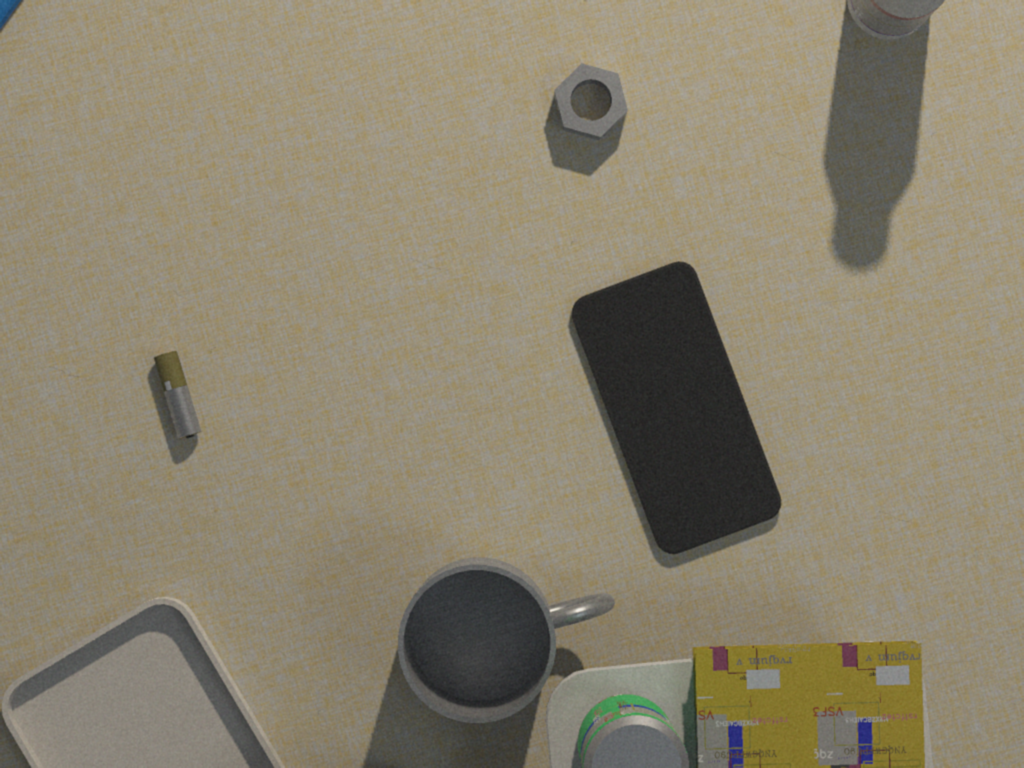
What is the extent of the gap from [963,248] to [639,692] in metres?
0.337

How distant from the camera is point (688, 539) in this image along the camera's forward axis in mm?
1623

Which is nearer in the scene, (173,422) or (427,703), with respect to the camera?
(427,703)

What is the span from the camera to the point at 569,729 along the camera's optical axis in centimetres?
152.0

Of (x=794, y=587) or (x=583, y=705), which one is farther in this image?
(x=794, y=587)

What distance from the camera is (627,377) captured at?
5.332ft

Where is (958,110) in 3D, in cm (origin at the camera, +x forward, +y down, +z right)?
(163.7, -16.1, 26.3)

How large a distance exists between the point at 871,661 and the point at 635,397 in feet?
0.739

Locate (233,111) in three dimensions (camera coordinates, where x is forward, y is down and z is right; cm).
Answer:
(163.8, -16.1, -16.4)

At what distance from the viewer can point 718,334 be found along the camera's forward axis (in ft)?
5.337

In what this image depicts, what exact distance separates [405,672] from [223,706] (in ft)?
0.506

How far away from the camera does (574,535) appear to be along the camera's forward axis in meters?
1.631

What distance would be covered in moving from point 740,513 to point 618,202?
19.6 cm

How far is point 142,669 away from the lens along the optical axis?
1626 mm

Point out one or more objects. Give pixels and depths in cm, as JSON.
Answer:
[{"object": "nut", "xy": [600, 80], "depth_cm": 161.7}, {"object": "battery", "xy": [177, 394], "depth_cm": 161.9}]

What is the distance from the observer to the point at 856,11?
1617 mm

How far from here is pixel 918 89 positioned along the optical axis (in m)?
1.638
